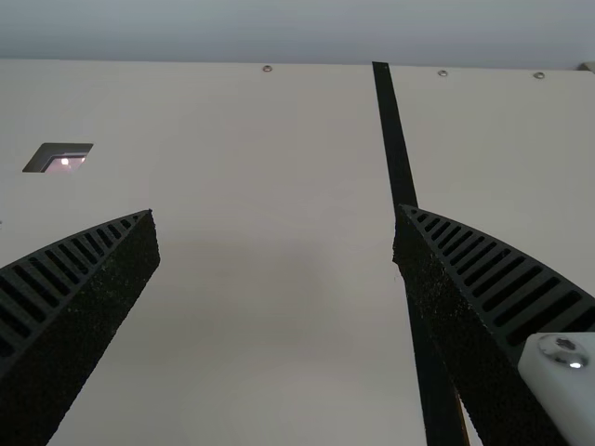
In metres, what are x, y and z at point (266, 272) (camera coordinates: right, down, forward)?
(-0.028, 0.044, 0.321)

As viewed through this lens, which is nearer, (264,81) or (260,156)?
(260,156)

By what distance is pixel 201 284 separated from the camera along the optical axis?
0.314 metres

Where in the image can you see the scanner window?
(64,161)

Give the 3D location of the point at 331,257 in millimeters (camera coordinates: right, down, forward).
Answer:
(30, 32, 331)

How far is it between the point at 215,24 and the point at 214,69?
0.261ft

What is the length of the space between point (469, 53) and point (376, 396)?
1.817ft

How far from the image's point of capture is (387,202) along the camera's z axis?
14.73 inches

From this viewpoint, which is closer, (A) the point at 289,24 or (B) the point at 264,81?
(B) the point at 264,81

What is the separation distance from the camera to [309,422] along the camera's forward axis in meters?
0.246

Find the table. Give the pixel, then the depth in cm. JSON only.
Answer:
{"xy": [270, 308], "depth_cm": 30.0}

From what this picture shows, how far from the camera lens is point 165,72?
530mm

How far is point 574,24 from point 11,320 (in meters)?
0.739

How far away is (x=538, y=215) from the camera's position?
1.198 ft

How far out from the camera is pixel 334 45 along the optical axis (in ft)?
1.885

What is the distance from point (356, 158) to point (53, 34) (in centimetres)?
52.7

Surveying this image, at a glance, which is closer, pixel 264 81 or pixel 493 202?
pixel 493 202

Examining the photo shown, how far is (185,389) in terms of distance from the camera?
0.260 metres

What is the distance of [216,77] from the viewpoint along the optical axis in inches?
20.45
